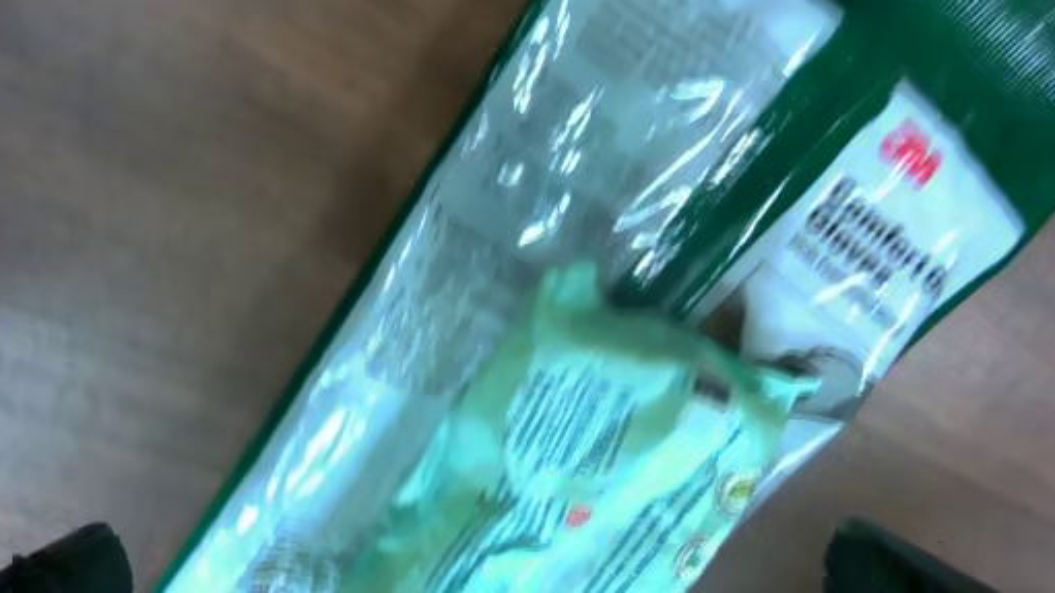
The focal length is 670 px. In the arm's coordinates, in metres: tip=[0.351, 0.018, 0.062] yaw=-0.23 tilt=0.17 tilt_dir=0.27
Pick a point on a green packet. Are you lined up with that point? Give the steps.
Green packet: pixel (785, 131)
Going straight down, the gripper lands at: (432, 378)
Offset right in the picture ≈ 0.076 m
Offset up in the picture ≈ 0.053 m
Picture right, in the arm's axes = (cos(yaw), sin(yaw)) = (cos(-0.23), sin(-0.23)) = (0.974, -0.228)
Picture up, in the arm's axes = (-sin(yaw), cos(yaw)) = (0.228, 0.974)
Move = offset right × picture right + offset up × picture up = 0.076 × (0.974, -0.228) + 0.053 × (0.228, 0.974) = (0.086, 0.034) m
New position = tip + move = (0.351, 0.018) + (0.086, 0.034) = (0.437, 0.052) m
Distance to move = √(0.086² + 0.034²) = 0.092 m
Lined up (within 0.02 m)? 0.092 ≥ 0.02, so no
